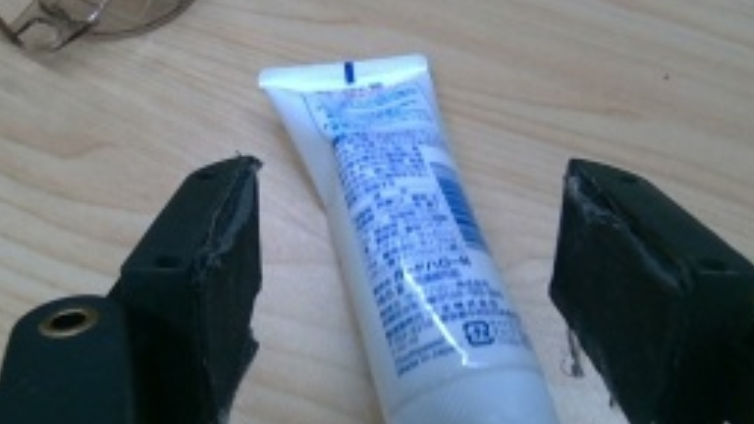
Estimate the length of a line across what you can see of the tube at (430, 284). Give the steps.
Physical span ≈ 3.7 cm
Opposite edges: (353, 312), (492, 262)
Apparent span = √((492 - 353)² + (312 - 262)²) = 148 px
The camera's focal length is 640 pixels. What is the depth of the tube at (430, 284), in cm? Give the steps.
Depth = focal length · physical span / apparent span = 640 · 3.7 / 148 = 16.0 cm
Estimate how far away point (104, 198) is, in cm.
21.8
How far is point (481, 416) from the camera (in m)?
0.134
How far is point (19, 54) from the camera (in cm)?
26.2
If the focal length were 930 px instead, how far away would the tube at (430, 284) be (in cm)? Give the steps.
Depth = focal length · physical span / apparent span = 930 · 3.7 / 148 = 23.2 cm
